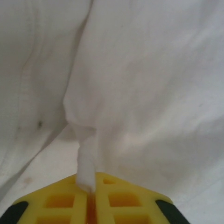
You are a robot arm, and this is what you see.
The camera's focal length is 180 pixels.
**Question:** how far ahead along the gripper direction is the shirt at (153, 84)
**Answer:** 5.6 centimeters.

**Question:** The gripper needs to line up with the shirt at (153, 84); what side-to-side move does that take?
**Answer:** Right by 4.4 centimeters.

